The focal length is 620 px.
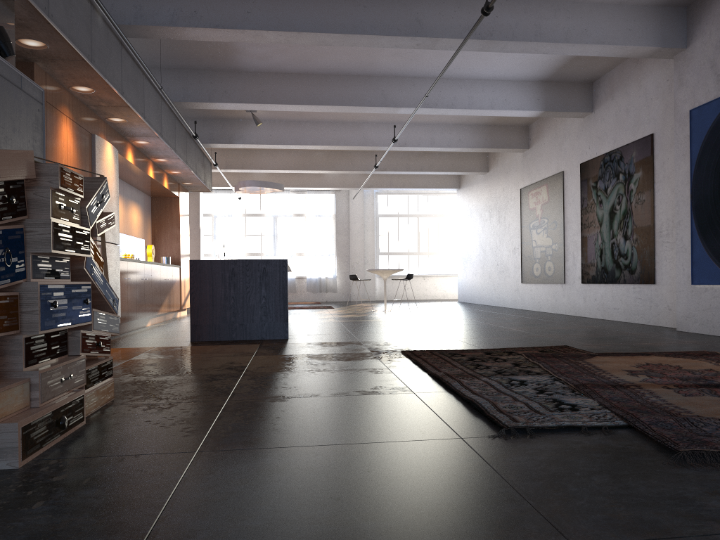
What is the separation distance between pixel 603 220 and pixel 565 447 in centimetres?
834

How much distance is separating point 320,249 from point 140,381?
16.9 m

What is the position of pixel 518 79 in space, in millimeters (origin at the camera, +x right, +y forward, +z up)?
(2168, 10238, 3363)

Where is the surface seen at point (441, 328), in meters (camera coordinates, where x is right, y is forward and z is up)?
(0.77, 8.72, -0.63)

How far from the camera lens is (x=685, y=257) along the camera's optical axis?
7676mm

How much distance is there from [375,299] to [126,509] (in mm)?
19761

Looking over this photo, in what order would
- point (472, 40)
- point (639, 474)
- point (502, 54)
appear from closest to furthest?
point (639, 474), point (472, 40), point (502, 54)

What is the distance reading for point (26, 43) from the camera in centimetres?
521

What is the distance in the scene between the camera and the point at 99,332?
3544 mm

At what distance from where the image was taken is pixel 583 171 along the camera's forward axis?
35.6ft

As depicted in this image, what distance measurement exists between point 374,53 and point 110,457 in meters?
7.70

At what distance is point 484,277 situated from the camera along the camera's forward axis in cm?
1673

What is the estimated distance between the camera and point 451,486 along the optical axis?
2.06m

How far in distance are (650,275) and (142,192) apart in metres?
9.05

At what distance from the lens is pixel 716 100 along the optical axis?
7061 millimetres

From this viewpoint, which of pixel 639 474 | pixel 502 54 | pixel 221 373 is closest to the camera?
pixel 639 474

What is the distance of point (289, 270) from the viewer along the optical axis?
39.5ft

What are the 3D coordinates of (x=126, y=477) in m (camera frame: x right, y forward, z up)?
(-0.92, 2.21, -0.69)

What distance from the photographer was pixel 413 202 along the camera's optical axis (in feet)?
72.0

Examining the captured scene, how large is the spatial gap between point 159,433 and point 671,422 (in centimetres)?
230

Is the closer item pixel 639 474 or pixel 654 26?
pixel 639 474

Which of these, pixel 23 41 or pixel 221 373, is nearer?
pixel 221 373

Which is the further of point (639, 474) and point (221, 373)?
point (221, 373)
